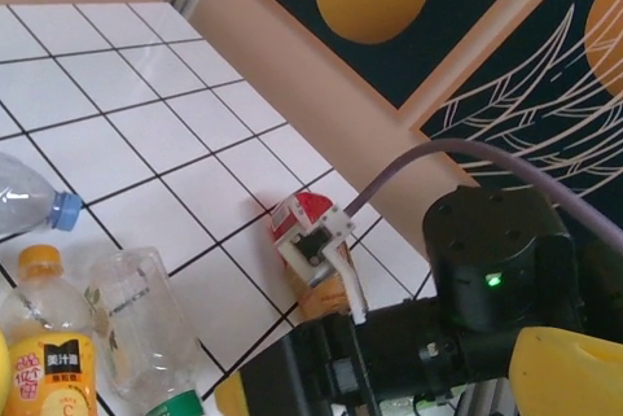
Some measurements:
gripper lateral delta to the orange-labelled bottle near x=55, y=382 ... Left 12 centimeters
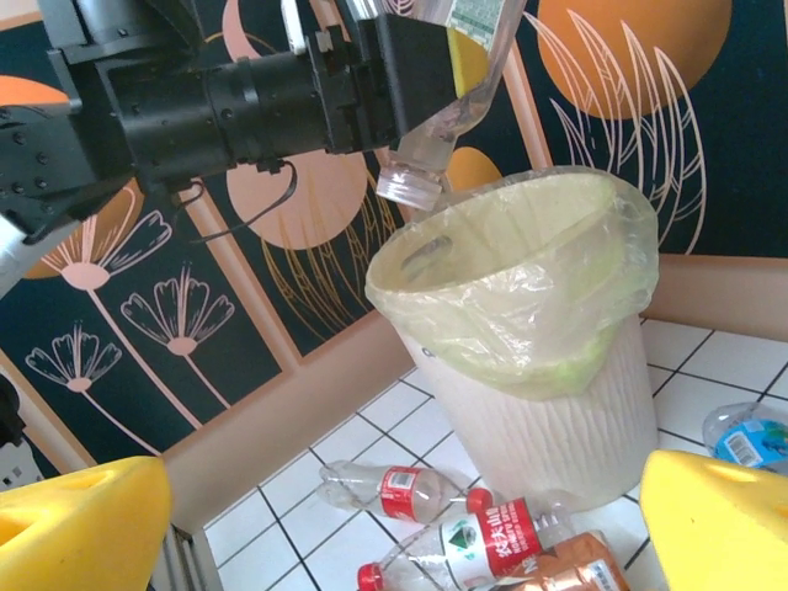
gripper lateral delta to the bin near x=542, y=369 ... Right 11 centimeters
